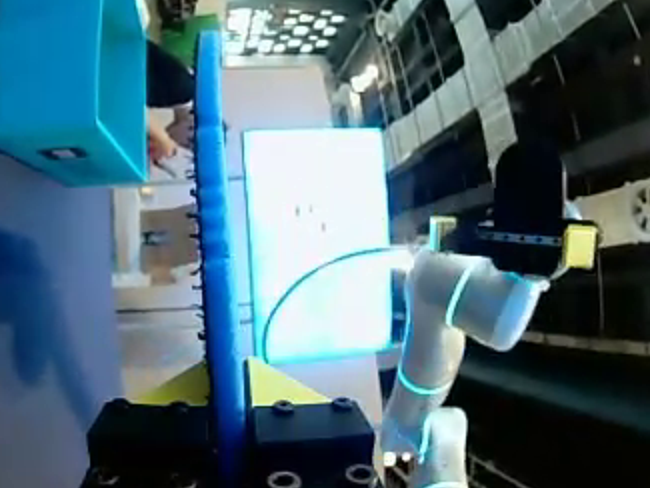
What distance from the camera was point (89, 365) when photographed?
27.08 inches

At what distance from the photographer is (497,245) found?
0.35m

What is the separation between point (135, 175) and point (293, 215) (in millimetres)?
1218

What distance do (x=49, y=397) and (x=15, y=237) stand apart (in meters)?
0.24

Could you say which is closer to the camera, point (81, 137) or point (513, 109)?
point (81, 137)

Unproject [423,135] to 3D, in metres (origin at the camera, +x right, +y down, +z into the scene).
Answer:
(1.706, -1.781, 6.884)

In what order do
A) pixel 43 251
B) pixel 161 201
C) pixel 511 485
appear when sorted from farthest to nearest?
pixel 511 485 > pixel 161 201 > pixel 43 251

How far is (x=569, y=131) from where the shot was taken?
4501 millimetres

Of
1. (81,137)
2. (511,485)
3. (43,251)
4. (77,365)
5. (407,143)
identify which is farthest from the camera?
(407,143)

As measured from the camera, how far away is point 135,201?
1.72m

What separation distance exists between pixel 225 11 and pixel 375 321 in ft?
23.73

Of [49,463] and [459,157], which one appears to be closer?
[49,463]

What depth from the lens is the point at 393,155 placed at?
775.3 cm

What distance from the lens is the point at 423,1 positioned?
6341 mm

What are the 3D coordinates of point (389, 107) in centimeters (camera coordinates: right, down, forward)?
(129.2, -255.9, 775.4)

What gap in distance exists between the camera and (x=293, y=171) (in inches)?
71.12

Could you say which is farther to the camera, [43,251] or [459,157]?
[459,157]

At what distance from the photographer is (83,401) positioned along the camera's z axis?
2.049ft

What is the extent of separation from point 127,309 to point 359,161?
1408 millimetres

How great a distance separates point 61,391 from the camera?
1.717ft

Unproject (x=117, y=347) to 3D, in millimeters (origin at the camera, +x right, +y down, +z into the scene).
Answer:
(-497, 267, 930)

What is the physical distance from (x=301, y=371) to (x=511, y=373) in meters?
3.99

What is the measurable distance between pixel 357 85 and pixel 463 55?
9.993ft
